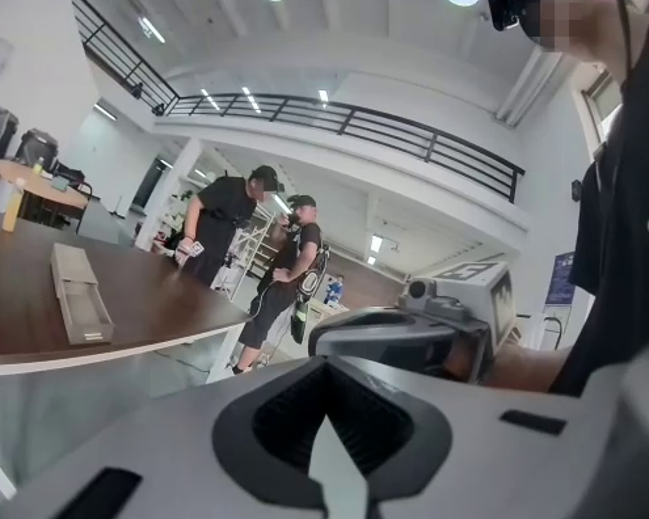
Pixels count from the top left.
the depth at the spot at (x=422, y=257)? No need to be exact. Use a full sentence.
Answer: The spot at (x=422, y=257) sits 4.51 m from the camera.
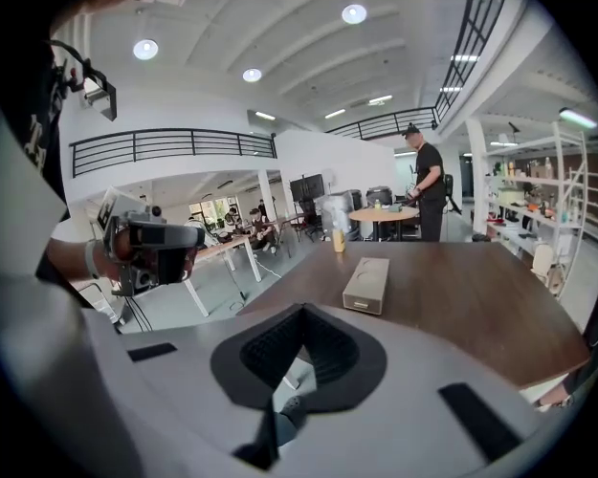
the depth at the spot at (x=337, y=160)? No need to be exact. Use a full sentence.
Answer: The spot at (x=337, y=160) sits 3.80 m from the camera.
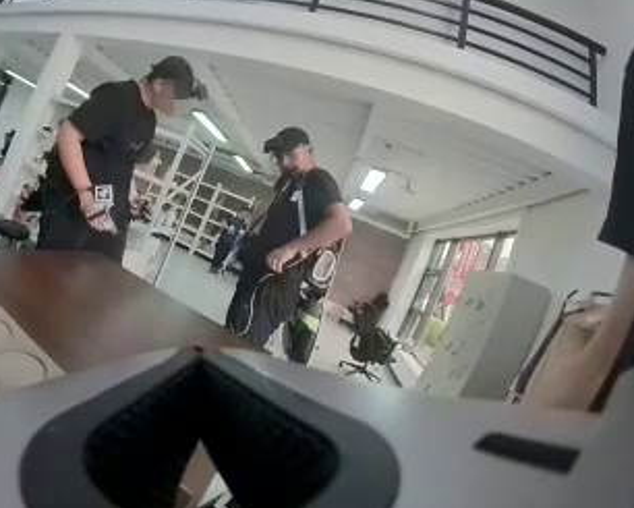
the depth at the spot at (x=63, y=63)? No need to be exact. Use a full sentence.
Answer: The spot at (x=63, y=63) sits 2.13 m from the camera.
